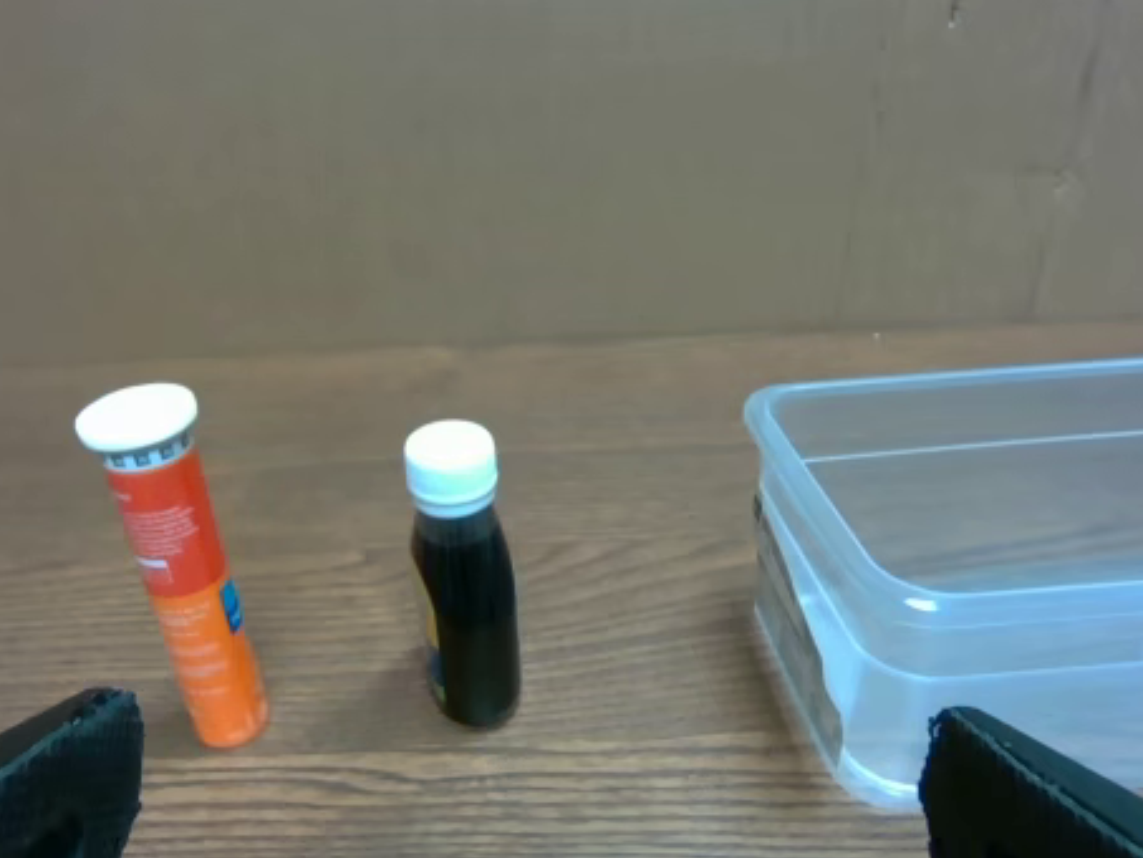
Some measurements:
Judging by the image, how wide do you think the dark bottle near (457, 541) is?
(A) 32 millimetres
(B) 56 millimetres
(A) 32 millimetres

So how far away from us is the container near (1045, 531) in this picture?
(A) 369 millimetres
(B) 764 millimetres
(A) 369 millimetres

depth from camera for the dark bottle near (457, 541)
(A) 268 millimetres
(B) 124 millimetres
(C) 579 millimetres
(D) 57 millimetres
(A) 268 millimetres

